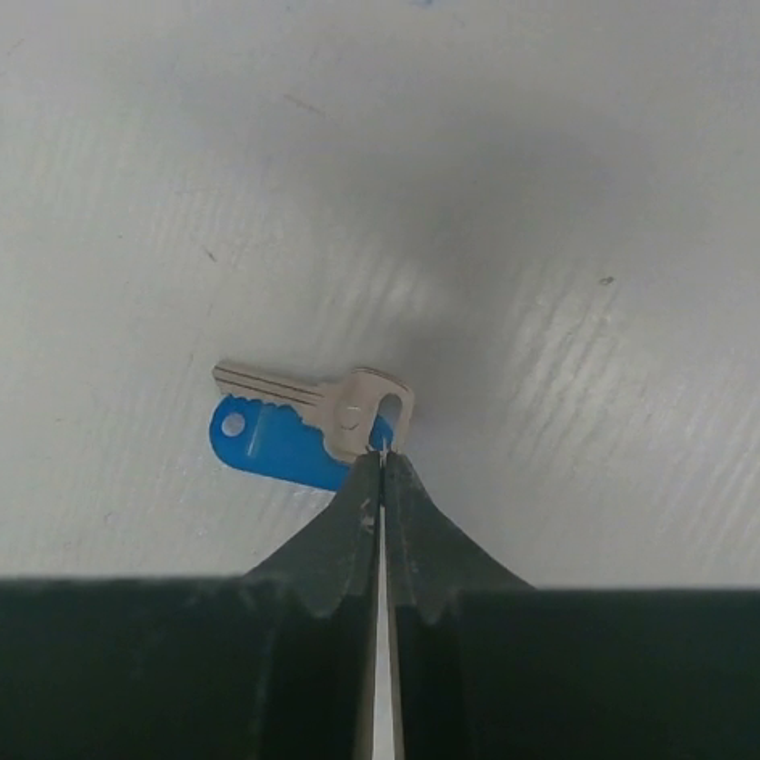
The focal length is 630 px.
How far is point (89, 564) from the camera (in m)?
0.180
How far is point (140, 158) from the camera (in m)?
0.158
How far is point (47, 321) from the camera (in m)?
0.168
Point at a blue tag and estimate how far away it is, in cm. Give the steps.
Location: (260, 438)
Opposite edges: (210, 425), (327, 453)
Span in the image = √((327 − 210)² + (453 − 425)²) = 120 px
Actual span ≈ 3.2 cm
Depth = focal length × actual span ÷ span in the image = 630 × 3.2 ÷ 120 = 16.8 cm
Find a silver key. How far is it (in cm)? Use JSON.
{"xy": [342, 409], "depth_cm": 15.9}
